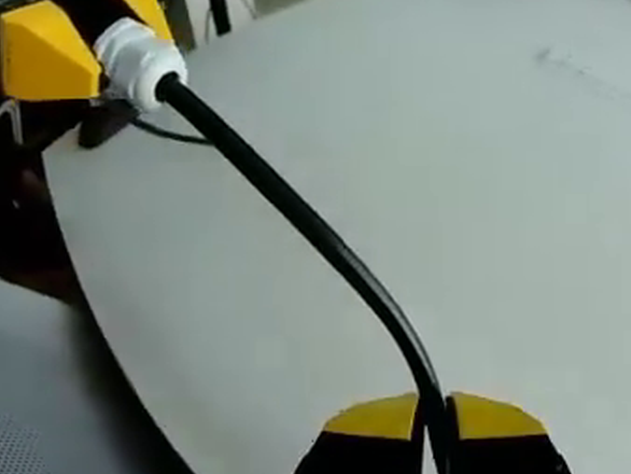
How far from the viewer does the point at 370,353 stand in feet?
0.778

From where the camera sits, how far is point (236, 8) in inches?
70.44

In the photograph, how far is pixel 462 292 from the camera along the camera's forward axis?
0.251 metres

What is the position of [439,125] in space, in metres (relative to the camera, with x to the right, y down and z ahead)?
(0.119, -0.109, 0.362)

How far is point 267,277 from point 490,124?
10.22 inches

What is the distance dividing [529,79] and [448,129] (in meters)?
0.158

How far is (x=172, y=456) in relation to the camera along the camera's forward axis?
231 millimetres

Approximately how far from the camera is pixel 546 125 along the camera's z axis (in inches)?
13.43

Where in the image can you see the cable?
(297, 221)

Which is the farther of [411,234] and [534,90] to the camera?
[534,90]

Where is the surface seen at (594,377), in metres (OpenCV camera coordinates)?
(0.166, 0.094, 0.190)

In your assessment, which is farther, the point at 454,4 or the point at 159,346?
the point at 454,4

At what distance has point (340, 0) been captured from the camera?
635 millimetres

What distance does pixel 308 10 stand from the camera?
2.023 feet

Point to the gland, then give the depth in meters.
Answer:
(146, 69), 0.096 meters

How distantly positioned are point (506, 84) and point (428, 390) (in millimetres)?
413

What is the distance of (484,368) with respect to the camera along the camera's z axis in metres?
0.215

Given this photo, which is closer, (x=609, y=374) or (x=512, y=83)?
(x=609, y=374)

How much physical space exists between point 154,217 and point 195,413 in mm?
186
